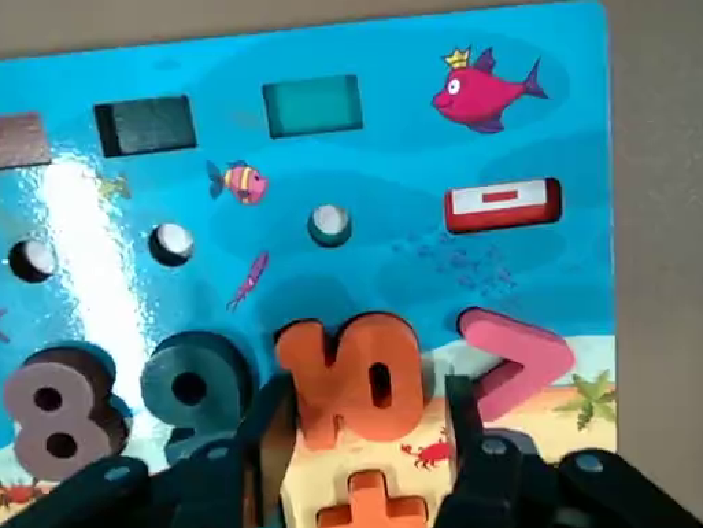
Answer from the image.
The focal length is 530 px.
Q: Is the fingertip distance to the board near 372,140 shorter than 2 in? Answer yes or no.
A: No.
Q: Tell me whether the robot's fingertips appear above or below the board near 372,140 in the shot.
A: Below.
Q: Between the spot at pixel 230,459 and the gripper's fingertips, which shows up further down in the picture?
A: The spot at pixel 230,459.
